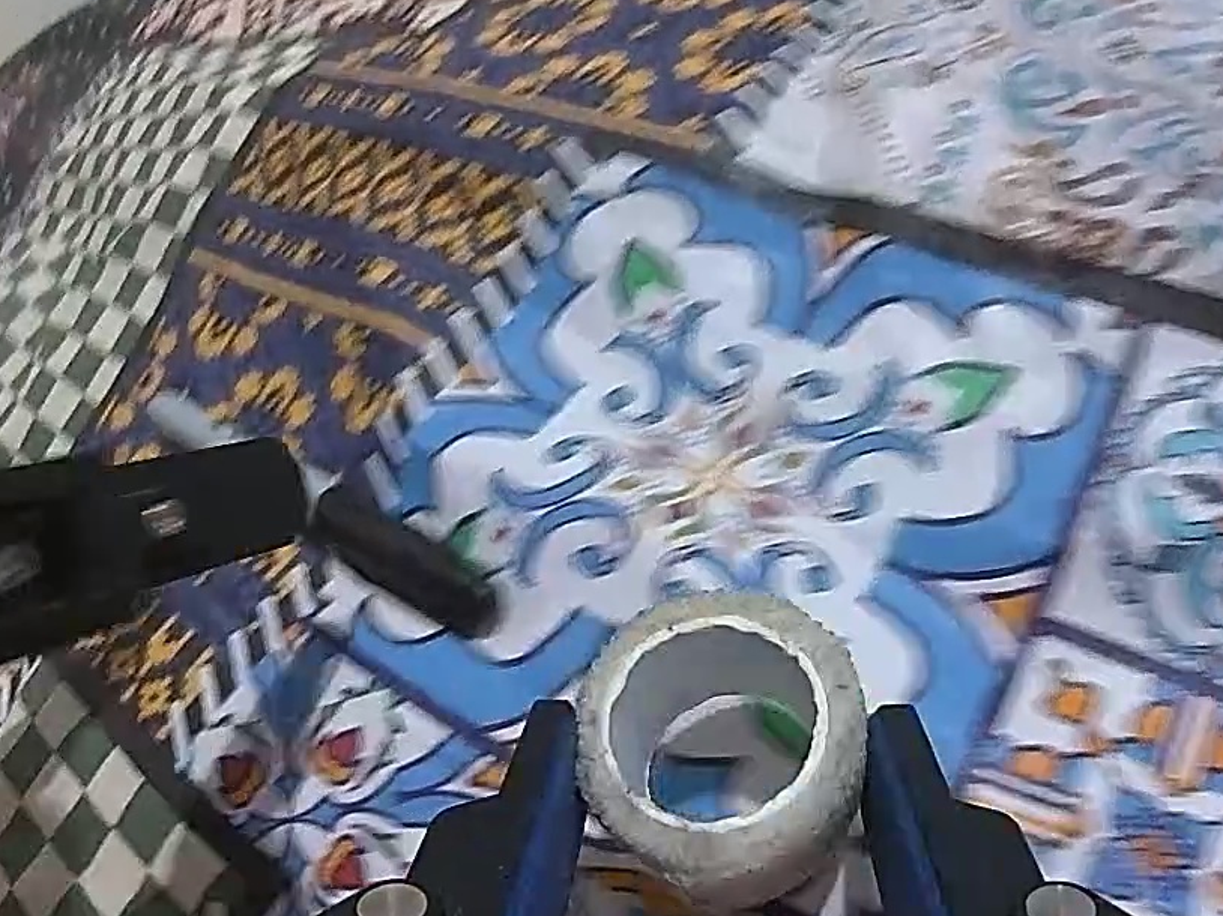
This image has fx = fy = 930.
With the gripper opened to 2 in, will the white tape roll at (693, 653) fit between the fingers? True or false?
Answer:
true
